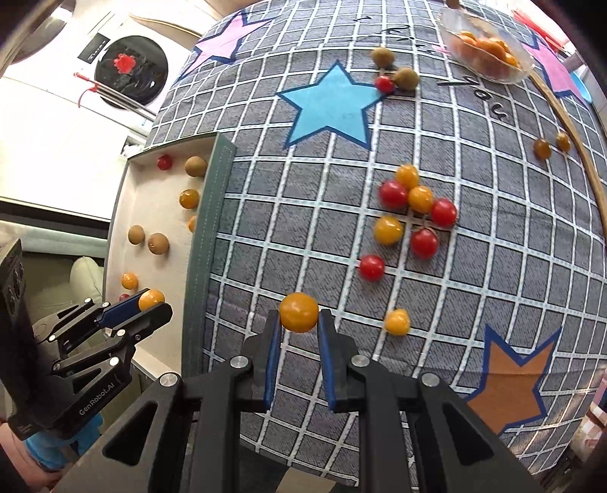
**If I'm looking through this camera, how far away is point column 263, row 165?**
22.2 cm from the camera.

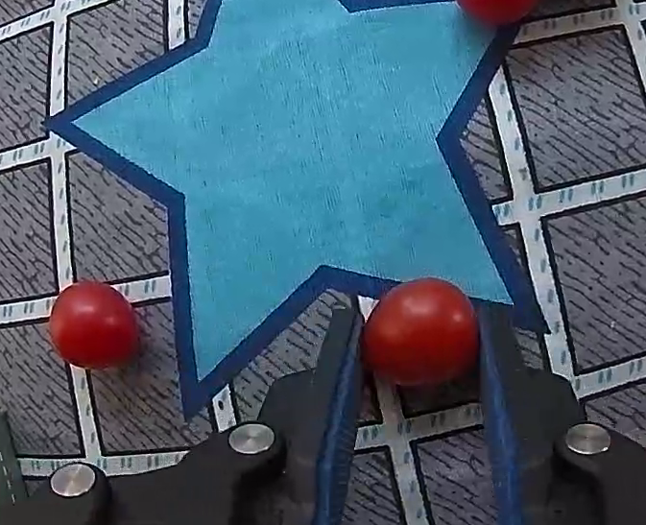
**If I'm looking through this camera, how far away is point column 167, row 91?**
14.7 cm from the camera.

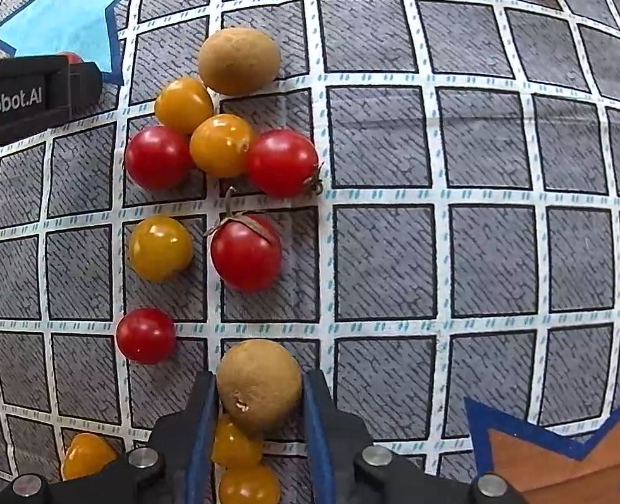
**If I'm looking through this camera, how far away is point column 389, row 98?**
12.8 cm from the camera.

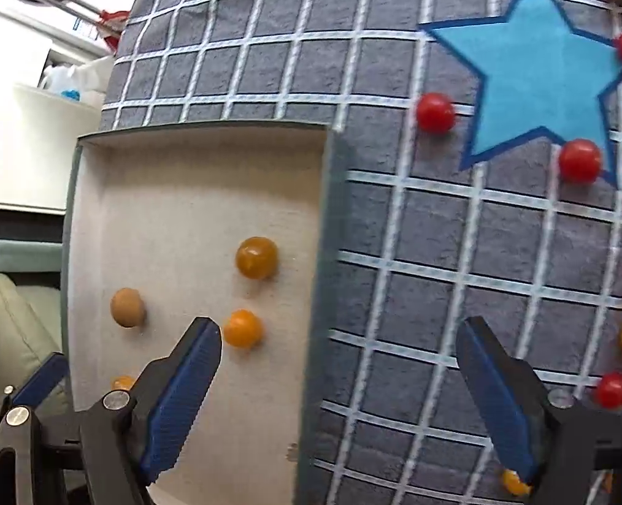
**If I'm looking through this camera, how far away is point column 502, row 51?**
16.3 cm from the camera.

